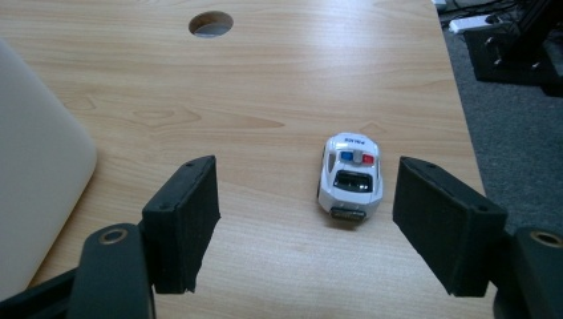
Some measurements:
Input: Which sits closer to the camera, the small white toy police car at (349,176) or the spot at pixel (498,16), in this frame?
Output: The small white toy police car at (349,176)
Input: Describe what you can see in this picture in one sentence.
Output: A small white toy police car sits on a light wood tabletop between two black gripper fingers, with a dark floor visible at the upper right.
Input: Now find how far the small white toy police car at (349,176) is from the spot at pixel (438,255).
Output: 11 cm
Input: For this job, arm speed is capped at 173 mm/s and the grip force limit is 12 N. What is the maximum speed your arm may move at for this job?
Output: My arm may move at up to 173 mm/s.
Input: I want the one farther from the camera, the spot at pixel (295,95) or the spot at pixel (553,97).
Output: The spot at pixel (553,97)
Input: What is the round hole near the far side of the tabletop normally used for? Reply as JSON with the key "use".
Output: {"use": "passing cables through the desk"}
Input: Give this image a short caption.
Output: Toy police car between gripper fingers
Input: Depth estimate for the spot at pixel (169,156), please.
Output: 23 cm
